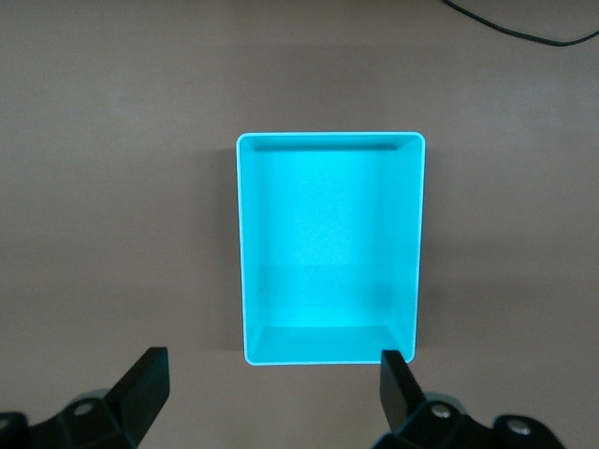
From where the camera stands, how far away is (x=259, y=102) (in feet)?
1.79

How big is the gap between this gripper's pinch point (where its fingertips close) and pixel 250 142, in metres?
0.38

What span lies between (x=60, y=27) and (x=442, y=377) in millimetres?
818

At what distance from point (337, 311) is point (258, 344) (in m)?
0.14

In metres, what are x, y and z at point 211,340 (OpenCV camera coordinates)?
(-0.153, 0.192, 0.608)

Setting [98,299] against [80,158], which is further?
[98,299]

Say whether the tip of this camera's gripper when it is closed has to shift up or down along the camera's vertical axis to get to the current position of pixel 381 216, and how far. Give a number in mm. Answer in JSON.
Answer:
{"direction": "up", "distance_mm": 75}

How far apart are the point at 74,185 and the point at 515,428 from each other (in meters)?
0.64

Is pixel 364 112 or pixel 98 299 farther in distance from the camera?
pixel 98 299

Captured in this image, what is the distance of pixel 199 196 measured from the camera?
568 mm

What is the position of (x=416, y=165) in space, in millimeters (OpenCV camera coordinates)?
(153, -81, 481)

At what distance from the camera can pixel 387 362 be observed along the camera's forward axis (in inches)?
5.34

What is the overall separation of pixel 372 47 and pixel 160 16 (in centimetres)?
31.4

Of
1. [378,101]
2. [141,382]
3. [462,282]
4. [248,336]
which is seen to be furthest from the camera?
[462,282]

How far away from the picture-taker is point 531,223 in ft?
1.89

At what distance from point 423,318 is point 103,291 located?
532 mm

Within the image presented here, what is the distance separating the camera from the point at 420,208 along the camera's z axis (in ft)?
1.56

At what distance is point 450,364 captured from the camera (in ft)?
2.02

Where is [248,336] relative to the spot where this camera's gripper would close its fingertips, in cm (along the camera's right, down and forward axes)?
(-6.3, 9.4, 33.9)

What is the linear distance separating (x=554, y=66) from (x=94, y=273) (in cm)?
78.5

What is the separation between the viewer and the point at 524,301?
23.53 inches

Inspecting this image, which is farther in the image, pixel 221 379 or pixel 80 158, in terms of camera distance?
pixel 221 379

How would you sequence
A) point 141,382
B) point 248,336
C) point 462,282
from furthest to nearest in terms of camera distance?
point 462,282, point 248,336, point 141,382

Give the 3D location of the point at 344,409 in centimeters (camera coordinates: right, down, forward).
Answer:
(7.5, 32.1, 63.0)

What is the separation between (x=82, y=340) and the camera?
60.8 centimetres

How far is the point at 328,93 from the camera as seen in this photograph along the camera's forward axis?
1.779 ft

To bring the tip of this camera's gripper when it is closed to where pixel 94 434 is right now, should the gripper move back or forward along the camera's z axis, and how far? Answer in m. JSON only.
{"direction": "back", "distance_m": 0.068}
